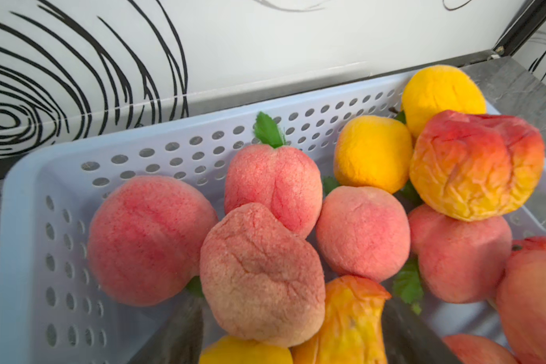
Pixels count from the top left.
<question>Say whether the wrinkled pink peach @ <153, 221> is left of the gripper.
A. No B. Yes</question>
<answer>B</answer>
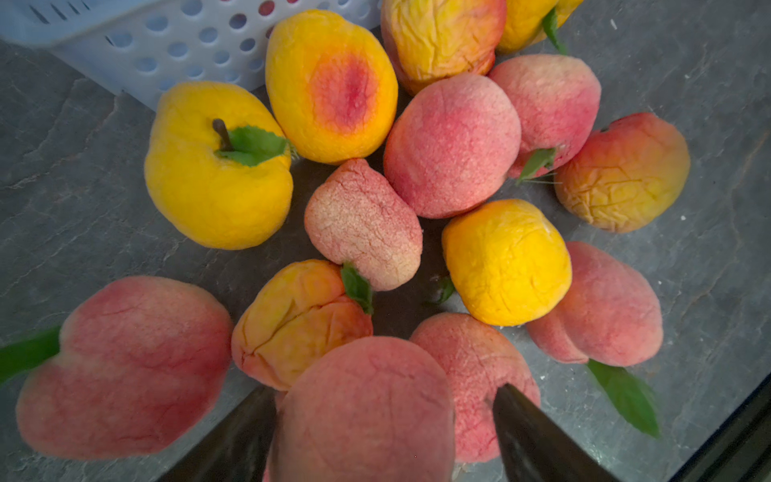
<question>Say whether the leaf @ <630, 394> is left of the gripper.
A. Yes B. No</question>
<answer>B</answer>
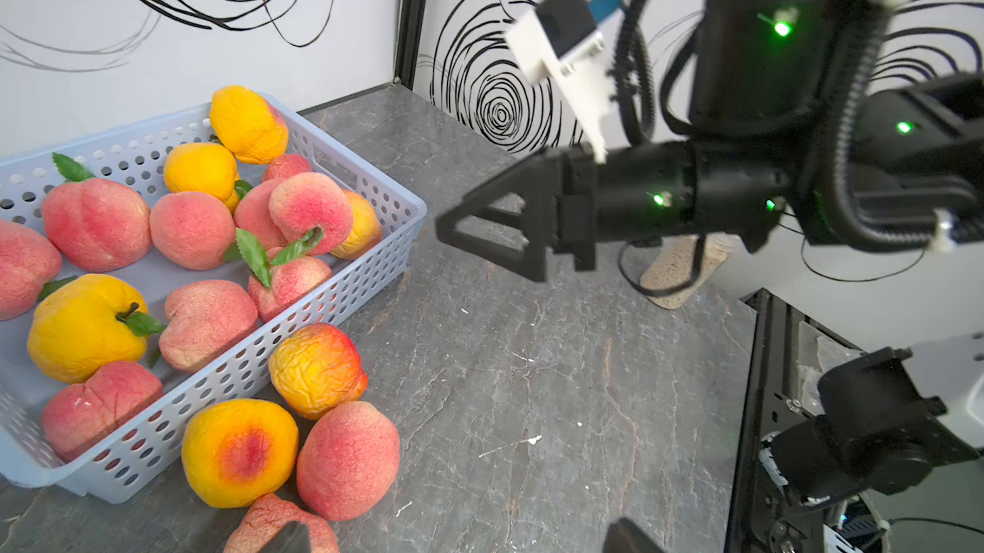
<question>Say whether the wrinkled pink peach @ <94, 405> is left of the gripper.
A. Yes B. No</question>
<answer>A</answer>
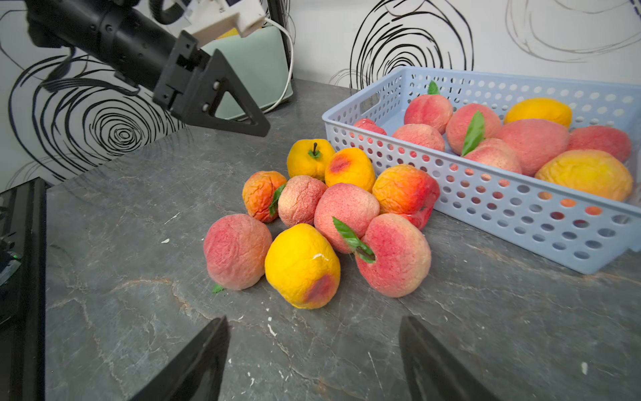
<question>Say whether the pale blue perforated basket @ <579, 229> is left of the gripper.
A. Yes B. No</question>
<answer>B</answer>
